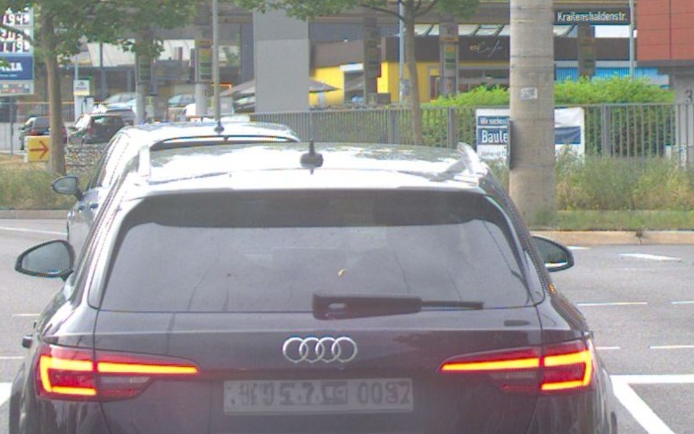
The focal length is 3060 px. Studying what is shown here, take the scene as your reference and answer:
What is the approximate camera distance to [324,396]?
8.12 meters

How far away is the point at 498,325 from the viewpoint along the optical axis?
811 centimetres

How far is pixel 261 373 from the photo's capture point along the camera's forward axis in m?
8.07

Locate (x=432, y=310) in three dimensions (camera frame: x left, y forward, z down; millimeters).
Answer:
(-225, 8088, 245)

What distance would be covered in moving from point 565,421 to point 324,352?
668 mm

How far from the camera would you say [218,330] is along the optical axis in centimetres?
809

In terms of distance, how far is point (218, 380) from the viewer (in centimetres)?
807

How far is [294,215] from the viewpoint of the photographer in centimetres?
847

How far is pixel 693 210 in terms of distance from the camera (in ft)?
120

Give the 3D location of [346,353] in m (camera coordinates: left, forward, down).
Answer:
(0.00, 8.11, 0.36)

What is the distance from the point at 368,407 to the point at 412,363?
0.54ft

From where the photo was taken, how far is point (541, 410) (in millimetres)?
8134

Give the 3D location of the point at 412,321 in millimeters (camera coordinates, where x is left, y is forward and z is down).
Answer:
(-174, 8131, 277)

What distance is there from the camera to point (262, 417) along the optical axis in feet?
26.6
